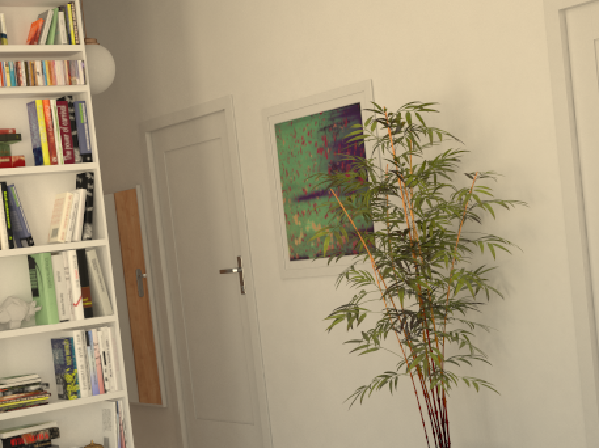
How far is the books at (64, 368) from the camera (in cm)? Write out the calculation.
Edge pixels: (62, 337), (70, 399)
Actual size: about 28.9 cm
Size in pixels = sqrt((70 - 62)^2 + (399 - 337)^2) = 63 px
Focal length: about 1160 px
Depth = focal length * actual size / size in pixels = 1160 * 28.9 / 63 = 532.1 cm
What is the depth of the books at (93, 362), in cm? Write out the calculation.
Edge pixels: (88, 330), (96, 395)
Actual size: about 30.3 cm
Size in pixels = sqrt((96 - 88)^2 + (395 - 330)^2) = 65 px
Depth = focal length * actual size / size in pixels = 1160 * 30.3 / 65 = 540.7 cm
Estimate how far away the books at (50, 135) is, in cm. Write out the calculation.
Edge pixels: (47, 99), (55, 163)
Actual size: about 30.1 cm
Size in pixels = sqrt((55 - 47)^2 + (163 - 99)^2) = 64 px
Depth = focal length * actual size / size in pixels = 1160 * 30.1 / 64 = 545.6 cm
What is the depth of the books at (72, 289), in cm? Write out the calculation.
Edge pixels: (65, 250), (75, 321)
Actual size: about 33.1 cm
Size in pixels = sqrt((75 - 65)^2 + (321 - 250)^2) = 72 px
Depth = focal length * actual size / size in pixels = 1160 * 33.1 / 72 = 533.3 cm
